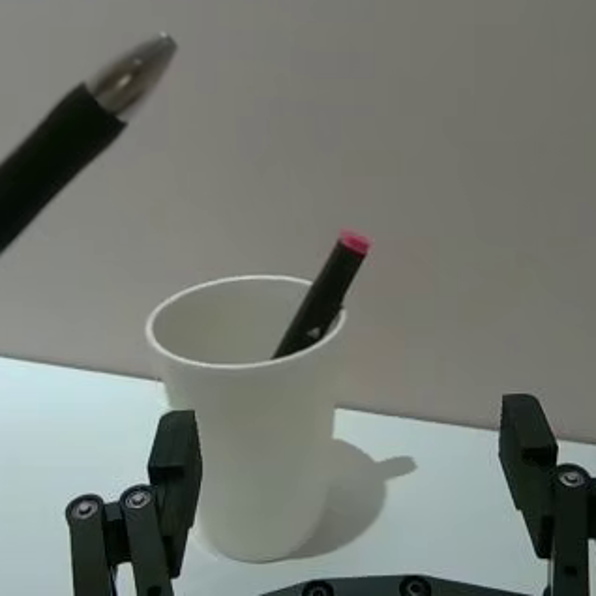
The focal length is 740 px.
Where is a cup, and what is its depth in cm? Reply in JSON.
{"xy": [246, 396], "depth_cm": 29.4}
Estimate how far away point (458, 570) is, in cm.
34.0
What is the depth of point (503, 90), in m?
0.365
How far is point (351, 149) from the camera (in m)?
0.398
